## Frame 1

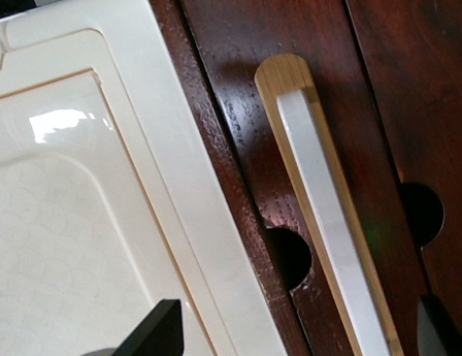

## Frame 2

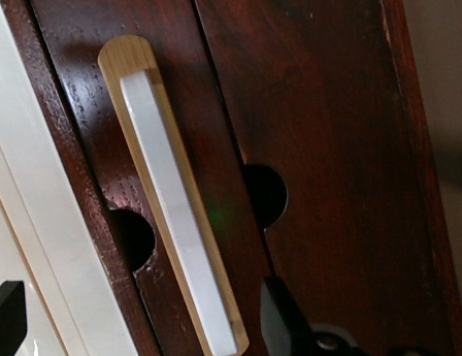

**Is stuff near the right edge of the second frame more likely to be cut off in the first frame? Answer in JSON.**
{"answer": "yes"}

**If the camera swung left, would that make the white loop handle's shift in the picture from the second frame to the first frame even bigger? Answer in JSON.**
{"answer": "yes"}

